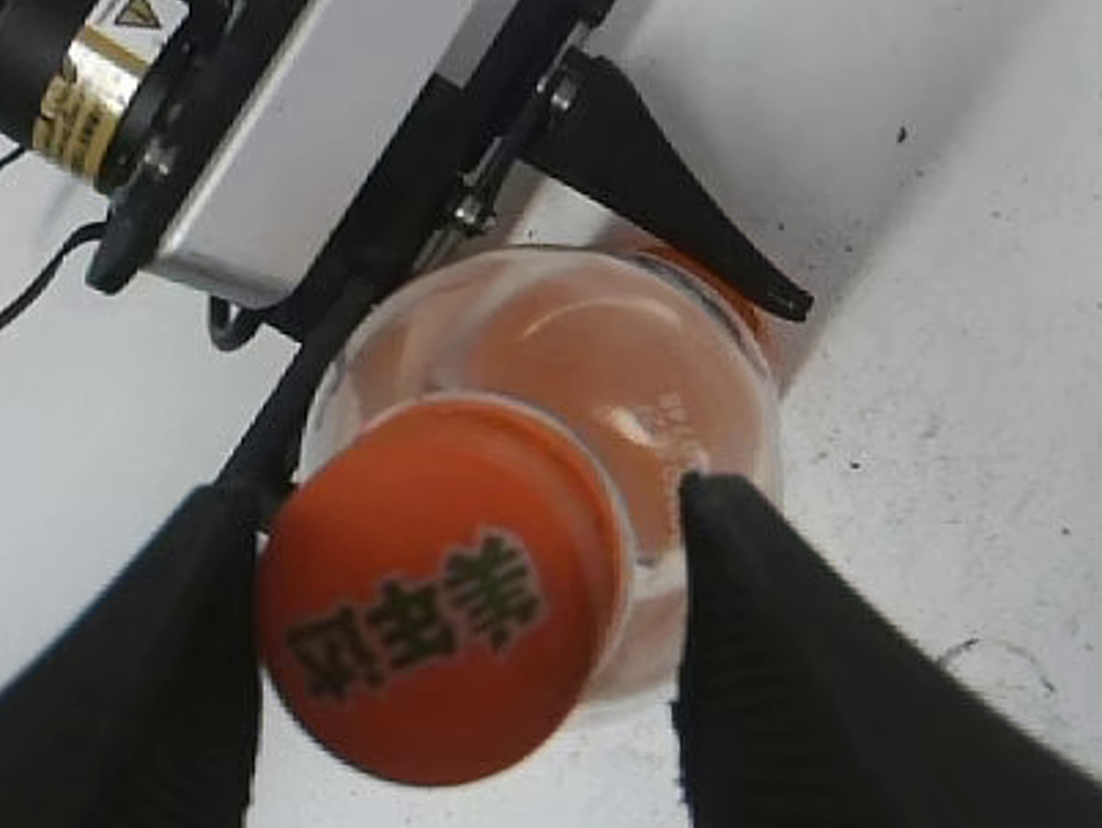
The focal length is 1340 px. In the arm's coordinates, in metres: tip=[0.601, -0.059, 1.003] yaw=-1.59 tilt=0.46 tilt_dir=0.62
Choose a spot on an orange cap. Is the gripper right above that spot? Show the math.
Orange cap: at (439, 593)
Where the gripper would land: (472, 593)
Offset right in the picture ≈ 0.002 m
Offset up in the picture ≈ 0.005 m
Picture right, in the arm's axes = (cos(yaw), sin(yaw)) = (cos(-1.59), sin(-1.59)) = (-0.019, -1.000)
Picture up, in the arm's axes = (-sin(yaw), cos(yaw)) = (1.000, -0.019)
Move = offset right × picture right + offset up × picture up = 0.002 × (-0.019, -1.000) + 0.005 × (1.000, -0.019) = (0.005, -0.002) m
Goal = tip + move = (0.601, -0.059) + (0.005, -0.002) = (0.606, -0.061) m
Length of the move = √(0.005² + (-0.002)²) = 0.005 m
Lined up (within 0.02 m)? 0.005 < 0.02, so yes
